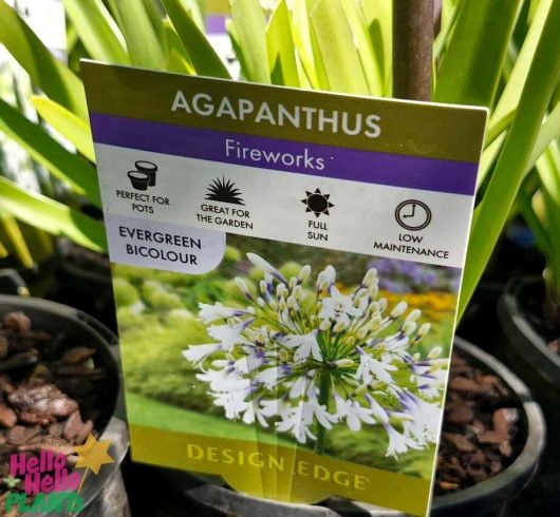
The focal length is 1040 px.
In camera coordinates, the wood chip near column 77, row 355 has a depth of 15.4 inches.
The true length of the purple banner on label, not its pixel size, is 3.8 inches.
Relative to the camera, the purple banner on label sits at a depth of 10.2 inches.
The actual distance between the wood chip near column 77, row 355 and the purple banner on label near column 286, row 154 is close to 6.6 inches.
